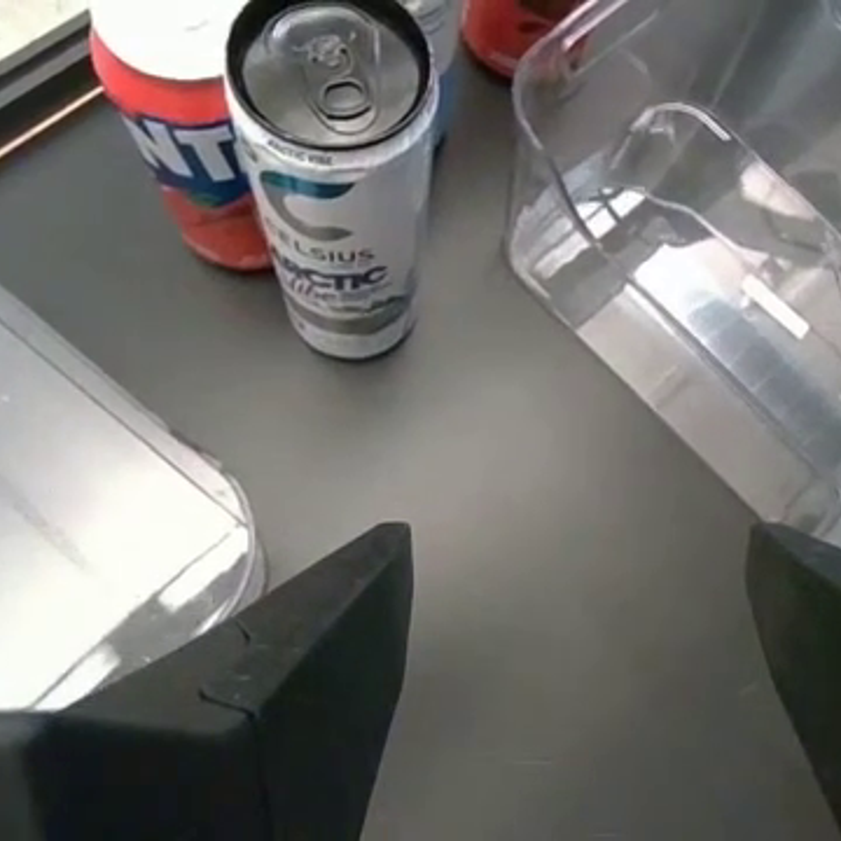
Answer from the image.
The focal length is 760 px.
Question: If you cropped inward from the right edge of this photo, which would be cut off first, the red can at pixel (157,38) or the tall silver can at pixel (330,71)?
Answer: the tall silver can

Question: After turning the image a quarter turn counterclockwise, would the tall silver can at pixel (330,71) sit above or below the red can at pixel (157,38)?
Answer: above

